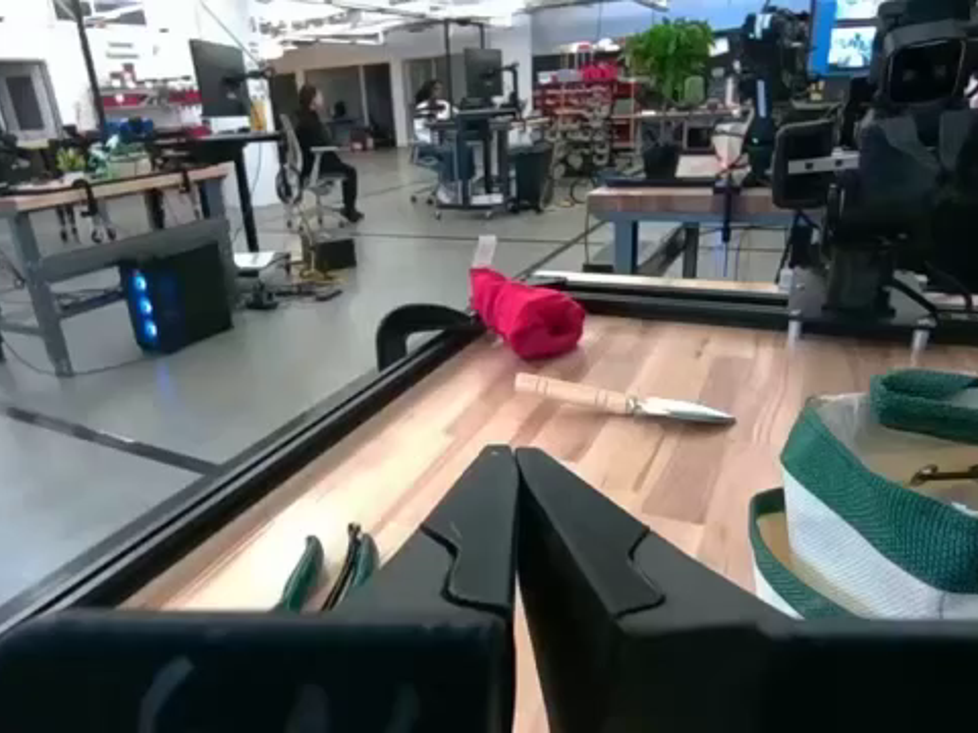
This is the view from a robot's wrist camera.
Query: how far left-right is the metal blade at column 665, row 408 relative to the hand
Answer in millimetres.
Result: right 159 mm
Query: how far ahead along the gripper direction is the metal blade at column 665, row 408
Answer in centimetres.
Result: about 38.9 cm
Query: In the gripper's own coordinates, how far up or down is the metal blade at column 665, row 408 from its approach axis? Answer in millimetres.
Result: down 151 mm
